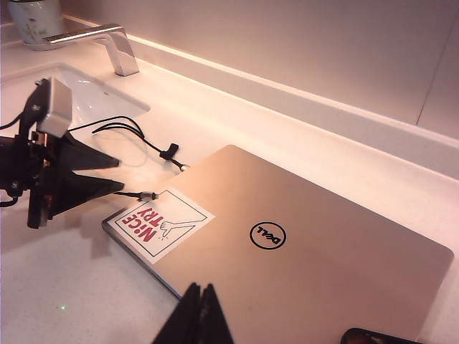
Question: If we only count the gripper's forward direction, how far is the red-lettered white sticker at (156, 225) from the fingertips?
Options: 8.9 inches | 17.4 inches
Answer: 8.9 inches

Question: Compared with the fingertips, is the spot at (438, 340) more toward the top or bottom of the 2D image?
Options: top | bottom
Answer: bottom

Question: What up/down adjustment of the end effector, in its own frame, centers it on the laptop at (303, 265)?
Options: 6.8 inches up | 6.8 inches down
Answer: 6.8 inches down

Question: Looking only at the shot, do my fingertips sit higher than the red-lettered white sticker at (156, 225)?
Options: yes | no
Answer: no

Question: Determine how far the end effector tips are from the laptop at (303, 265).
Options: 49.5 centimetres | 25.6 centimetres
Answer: 25.6 centimetres

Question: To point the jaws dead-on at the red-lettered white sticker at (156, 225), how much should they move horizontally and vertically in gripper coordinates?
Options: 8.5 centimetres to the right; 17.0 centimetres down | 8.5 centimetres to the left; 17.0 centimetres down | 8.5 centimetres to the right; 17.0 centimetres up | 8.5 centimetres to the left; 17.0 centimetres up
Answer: 8.5 centimetres to the left; 17.0 centimetres down

